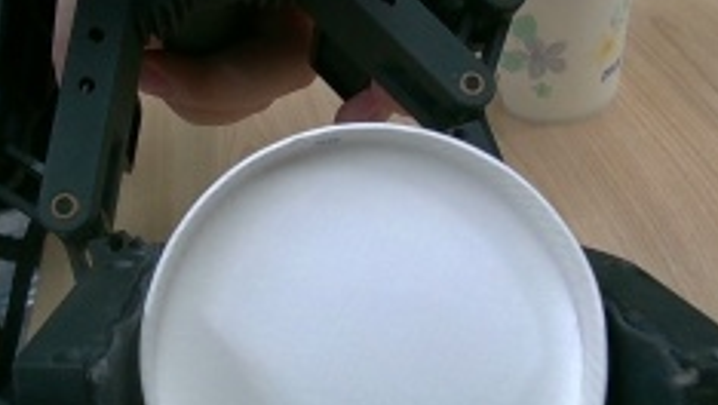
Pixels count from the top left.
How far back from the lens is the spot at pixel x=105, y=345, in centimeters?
About 6.7 centimeters
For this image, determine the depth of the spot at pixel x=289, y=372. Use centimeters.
About 7.3 centimeters
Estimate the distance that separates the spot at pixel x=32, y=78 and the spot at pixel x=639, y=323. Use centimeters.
About 11.8 centimeters
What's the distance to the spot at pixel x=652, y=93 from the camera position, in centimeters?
About 32.2 centimeters
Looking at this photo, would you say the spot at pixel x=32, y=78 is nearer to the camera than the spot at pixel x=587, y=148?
Yes
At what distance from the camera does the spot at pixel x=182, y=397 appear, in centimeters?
About 7.2 centimeters
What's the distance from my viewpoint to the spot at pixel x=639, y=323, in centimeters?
About 7.8 centimeters
